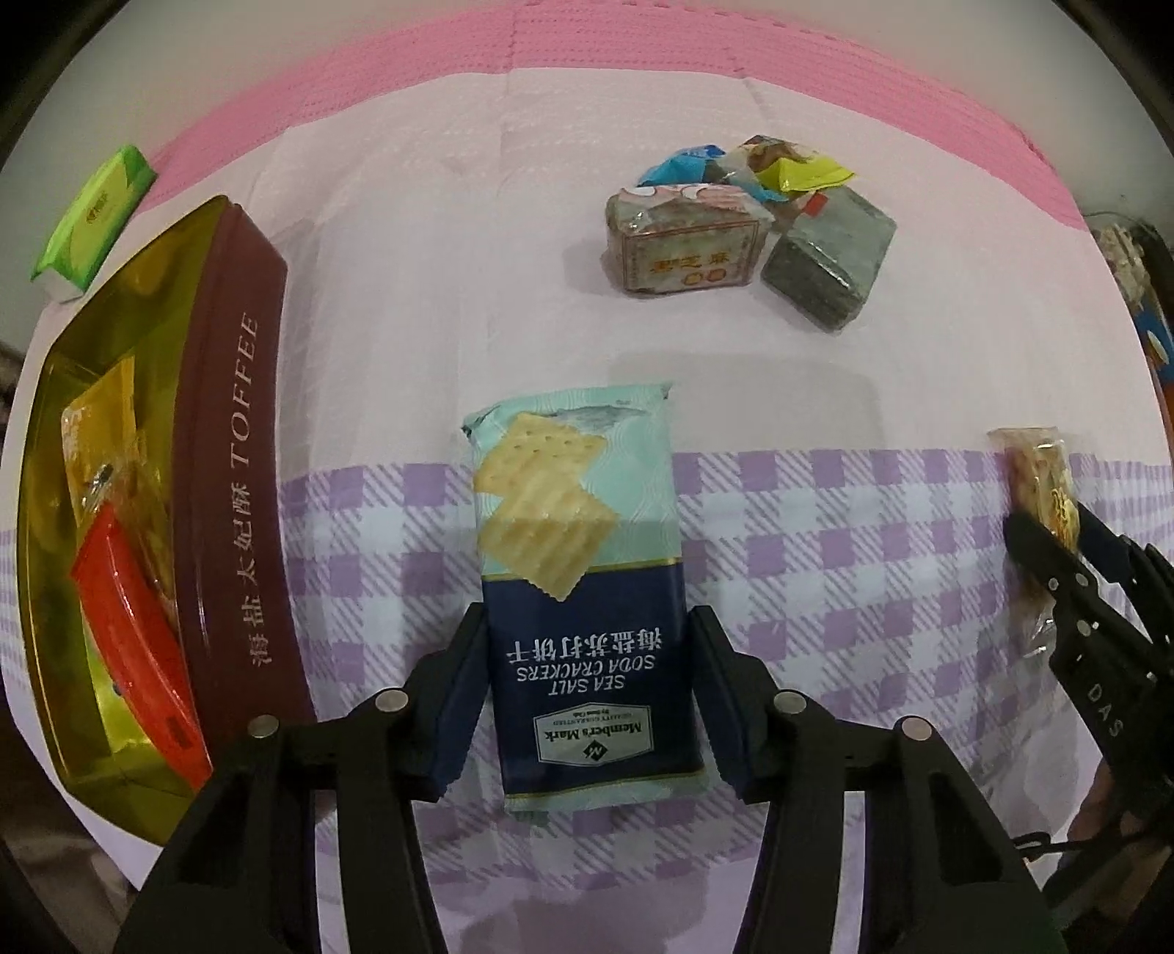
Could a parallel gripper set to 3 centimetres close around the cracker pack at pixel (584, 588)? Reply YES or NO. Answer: NO
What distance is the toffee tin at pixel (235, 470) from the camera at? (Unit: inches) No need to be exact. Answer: The distance between the lens and the toffee tin at pixel (235, 470) is 4 inches.
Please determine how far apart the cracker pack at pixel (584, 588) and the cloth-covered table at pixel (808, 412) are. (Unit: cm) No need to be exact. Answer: As the crow flies, the cracker pack at pixel (584, 588) to the cloth-covered table at pixel (808, 412) is 9 centimetres.
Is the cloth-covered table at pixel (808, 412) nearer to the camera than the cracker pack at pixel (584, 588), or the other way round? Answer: Of the cracker pack at pixel (584, 588) and the cloth-covered table at pixel (808, 412), the lower depth value goes to the cracker pack.
